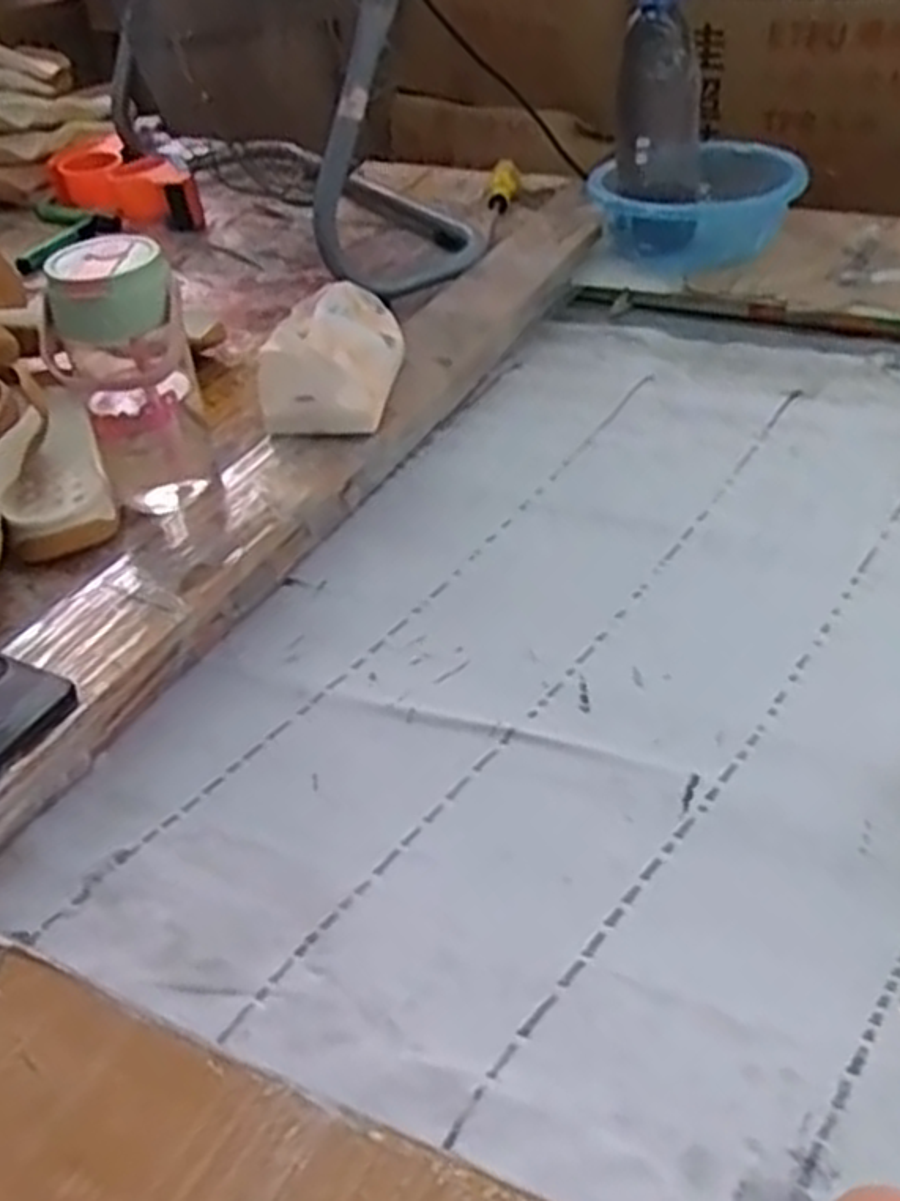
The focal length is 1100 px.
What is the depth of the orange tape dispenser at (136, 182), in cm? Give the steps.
Opposite edges: (47, 163), (207, 222)
True size ≈ 20.9 cm
Apparent size = sqrt((207 - 47)^2 + (222 - 163)^2) = 171 px
Depth = focal length * true size / apparent size = 1100 * 20.9 / 171 = 134.4 cm
